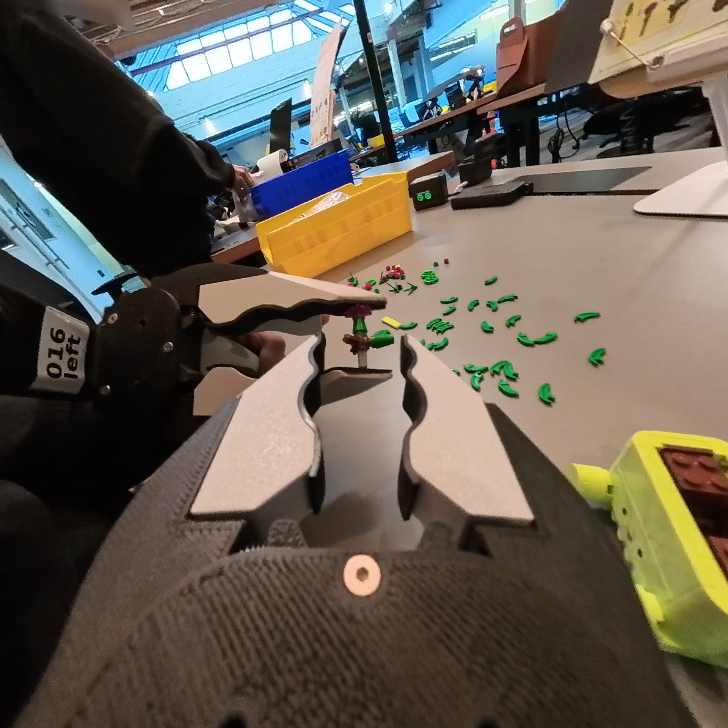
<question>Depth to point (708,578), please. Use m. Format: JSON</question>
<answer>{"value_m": 0.087}</answer>
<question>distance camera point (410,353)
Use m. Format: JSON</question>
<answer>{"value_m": 0.119}</answer>
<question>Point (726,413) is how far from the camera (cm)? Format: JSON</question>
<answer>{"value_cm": 16.3}</answer>
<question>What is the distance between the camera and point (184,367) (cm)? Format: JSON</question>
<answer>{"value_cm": 16.2}</answer>
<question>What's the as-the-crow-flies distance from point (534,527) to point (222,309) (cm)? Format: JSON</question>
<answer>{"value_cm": 16.0}</answer>
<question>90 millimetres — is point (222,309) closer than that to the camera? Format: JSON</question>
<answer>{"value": false}</answer>
